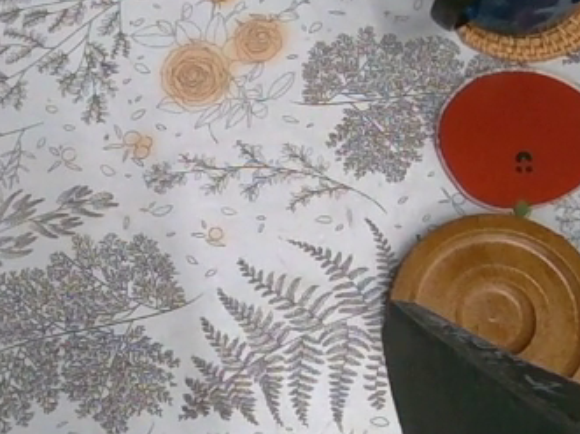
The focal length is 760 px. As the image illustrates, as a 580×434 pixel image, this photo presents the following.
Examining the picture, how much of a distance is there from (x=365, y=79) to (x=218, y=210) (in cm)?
11.1

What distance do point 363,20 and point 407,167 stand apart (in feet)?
0.29

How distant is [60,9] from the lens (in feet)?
1.41

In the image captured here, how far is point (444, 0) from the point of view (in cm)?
36.7

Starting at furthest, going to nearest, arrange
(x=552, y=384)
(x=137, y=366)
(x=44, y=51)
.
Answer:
(x=44, y=51)
(x=137, y=366)
(x=552, y=384)

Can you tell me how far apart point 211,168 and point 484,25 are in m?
0.17

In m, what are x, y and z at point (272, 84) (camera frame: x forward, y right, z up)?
(0.430, -0.012, 0.074)

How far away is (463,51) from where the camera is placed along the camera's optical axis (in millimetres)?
442

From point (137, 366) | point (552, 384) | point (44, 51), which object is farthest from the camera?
point (44, 51)

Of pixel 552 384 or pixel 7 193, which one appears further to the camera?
pixel 7 193

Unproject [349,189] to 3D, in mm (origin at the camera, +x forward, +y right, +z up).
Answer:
(421, 30, 15)

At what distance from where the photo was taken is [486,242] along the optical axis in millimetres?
410

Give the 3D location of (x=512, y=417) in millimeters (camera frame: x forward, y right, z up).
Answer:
(100, 27, -25)

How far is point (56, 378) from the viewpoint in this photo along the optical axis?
1.273 feet

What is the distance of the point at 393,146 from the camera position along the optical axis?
1.403 ft

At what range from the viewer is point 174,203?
41.2cm

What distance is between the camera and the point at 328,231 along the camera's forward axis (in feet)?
1.36

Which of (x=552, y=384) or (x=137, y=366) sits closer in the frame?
(x=552, y=384)

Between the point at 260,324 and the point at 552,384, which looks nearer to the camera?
the point at 552,384

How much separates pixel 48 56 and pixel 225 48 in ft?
0.34

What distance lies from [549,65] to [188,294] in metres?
0.24

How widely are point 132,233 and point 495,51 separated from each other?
0.736 feet

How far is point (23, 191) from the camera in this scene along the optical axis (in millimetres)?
406
